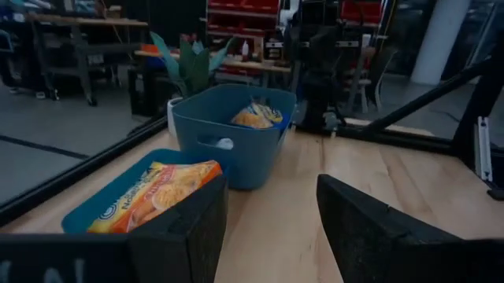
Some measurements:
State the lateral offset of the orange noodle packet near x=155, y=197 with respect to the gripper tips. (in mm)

left: 117 millimetres

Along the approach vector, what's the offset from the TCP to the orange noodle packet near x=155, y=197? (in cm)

14.1 centimetres

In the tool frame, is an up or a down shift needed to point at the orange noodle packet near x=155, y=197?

down

